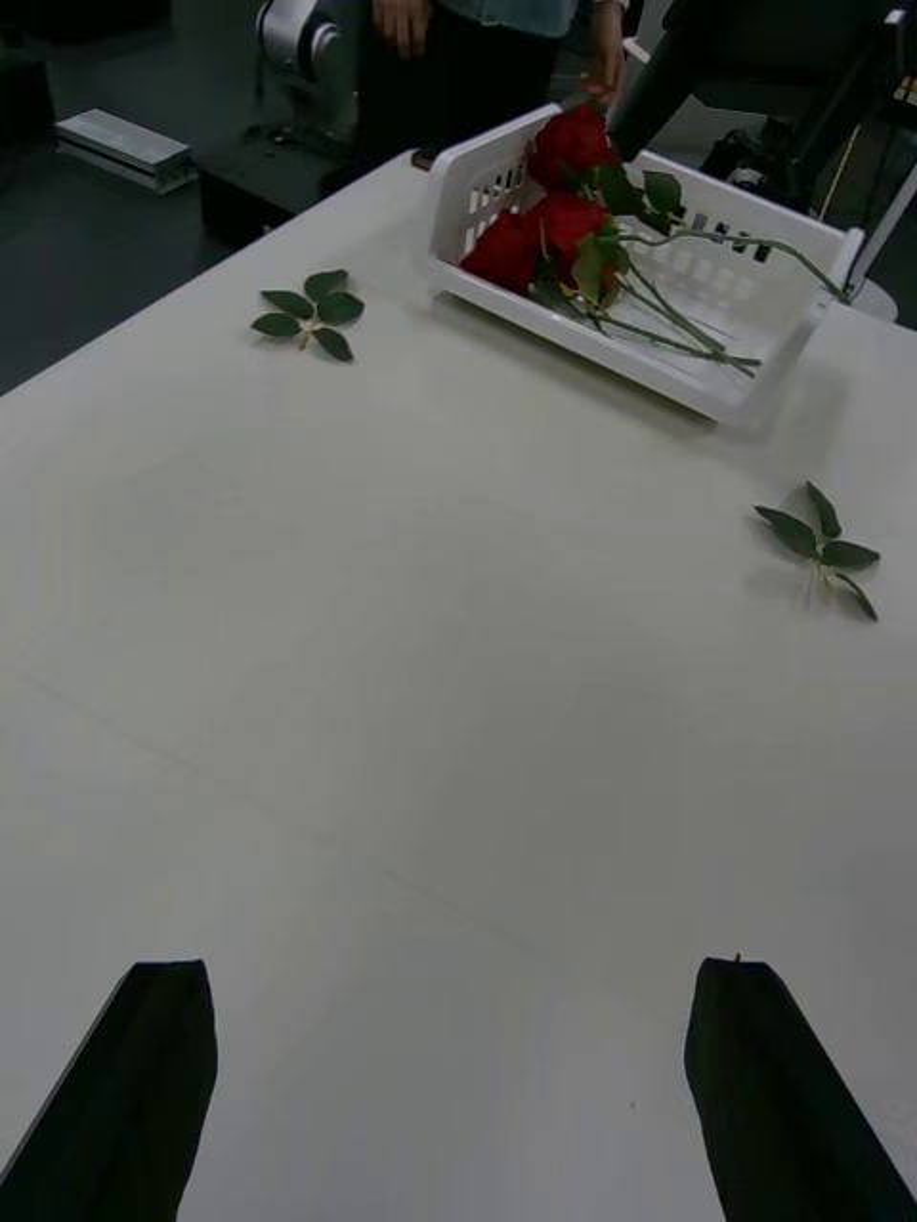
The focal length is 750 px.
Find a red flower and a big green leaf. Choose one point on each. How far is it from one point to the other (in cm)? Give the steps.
Red flower: at (574, 142), depth: about 75.5 cm
Big green leaf: at (791, 531), depth: about 60.5 cm
Offset in the image plane: about 44.1 cm
Depth offset = 75.5 - 60.5 = 15.0 cm
Total distance = sqrt(offset in the image plane^2 + depth offset^2) = sqrt(44.1^2 + 15.0^2) = 46.6 cm
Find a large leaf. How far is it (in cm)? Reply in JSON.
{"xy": [830, 524], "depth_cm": 62.0}
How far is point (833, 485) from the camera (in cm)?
66.7
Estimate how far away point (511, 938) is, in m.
0.373
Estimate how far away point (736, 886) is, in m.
0.411
